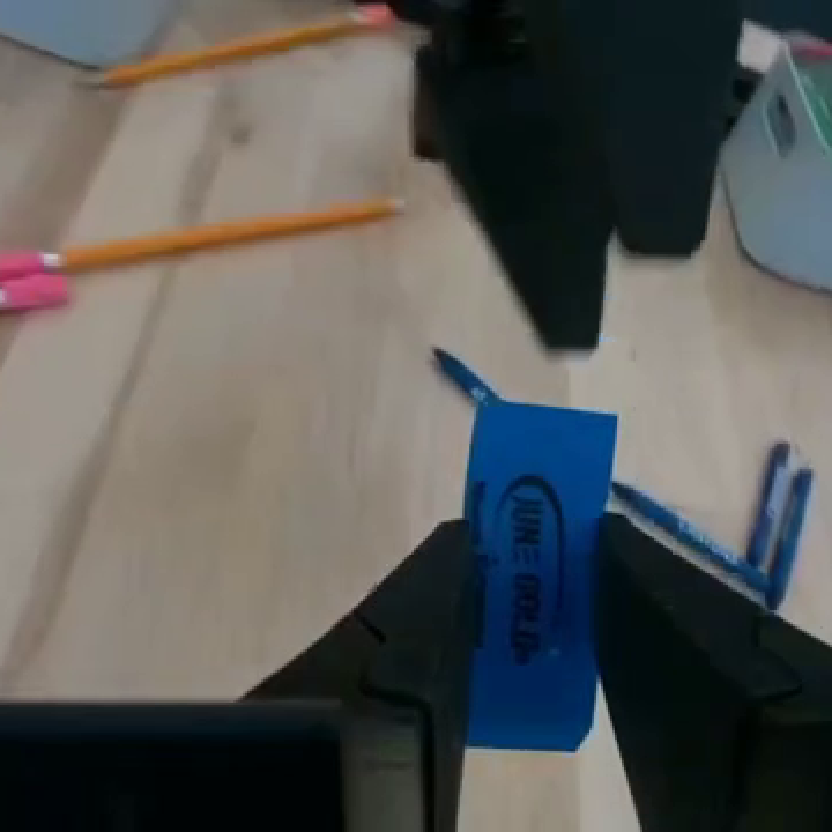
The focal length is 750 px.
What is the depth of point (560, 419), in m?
0.106
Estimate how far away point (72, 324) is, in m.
0.293
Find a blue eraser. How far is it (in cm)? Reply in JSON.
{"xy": [535, 567], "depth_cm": 10.4}
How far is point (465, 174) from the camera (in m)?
0.162
